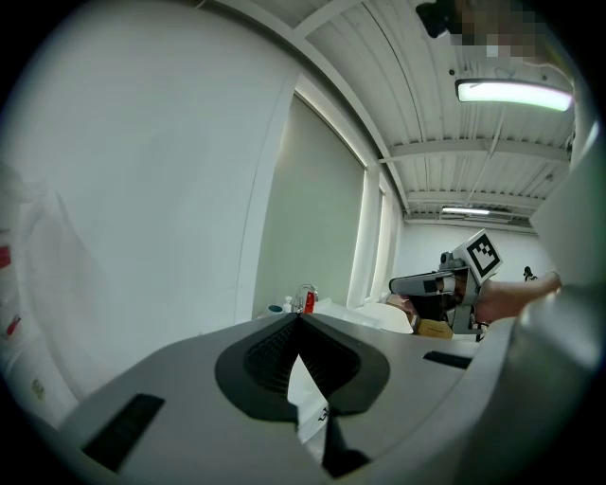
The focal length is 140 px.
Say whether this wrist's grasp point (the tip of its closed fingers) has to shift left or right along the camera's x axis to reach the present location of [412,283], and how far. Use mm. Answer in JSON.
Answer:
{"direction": "right", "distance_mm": 178}

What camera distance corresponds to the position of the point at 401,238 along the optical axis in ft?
12.38

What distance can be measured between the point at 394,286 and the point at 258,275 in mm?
755

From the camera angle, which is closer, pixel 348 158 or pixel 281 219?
pixel 281 219

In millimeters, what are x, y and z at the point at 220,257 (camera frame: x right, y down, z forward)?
(-335, 57, 538)

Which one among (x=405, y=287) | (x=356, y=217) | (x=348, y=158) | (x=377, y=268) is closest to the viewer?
(x=405, y=287)

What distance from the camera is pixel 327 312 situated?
1024 mm

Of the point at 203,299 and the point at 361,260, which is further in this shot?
the point at 361,260

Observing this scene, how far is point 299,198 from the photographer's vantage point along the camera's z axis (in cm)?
102.3

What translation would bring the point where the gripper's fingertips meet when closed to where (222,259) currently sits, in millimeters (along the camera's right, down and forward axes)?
(-335, 12, 438)

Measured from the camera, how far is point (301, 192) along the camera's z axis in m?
1.03

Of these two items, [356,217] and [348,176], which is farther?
[356,217]

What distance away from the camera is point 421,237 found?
3.58m

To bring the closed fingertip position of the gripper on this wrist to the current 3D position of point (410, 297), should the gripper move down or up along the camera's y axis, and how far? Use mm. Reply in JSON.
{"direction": "down", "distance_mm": 46}

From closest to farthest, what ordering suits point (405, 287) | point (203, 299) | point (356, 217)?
point (405, 287) < point (203, 299) < point (356, 217)

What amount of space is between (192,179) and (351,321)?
1192 mm

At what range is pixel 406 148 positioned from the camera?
1.52 m

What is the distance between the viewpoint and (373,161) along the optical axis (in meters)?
1.70

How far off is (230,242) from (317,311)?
797 mm

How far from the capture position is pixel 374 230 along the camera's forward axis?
1857 millimetres

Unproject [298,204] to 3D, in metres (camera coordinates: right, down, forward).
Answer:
(-0.023, -0.286, 1.020)

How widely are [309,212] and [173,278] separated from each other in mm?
951

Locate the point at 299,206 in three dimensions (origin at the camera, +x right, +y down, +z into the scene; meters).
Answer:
(-0.017, -0.275, 1.030)

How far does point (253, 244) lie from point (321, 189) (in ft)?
2.73

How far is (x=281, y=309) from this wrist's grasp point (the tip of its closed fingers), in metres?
0.68

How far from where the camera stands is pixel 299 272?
1098 mm

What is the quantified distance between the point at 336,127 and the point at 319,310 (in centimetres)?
175.7
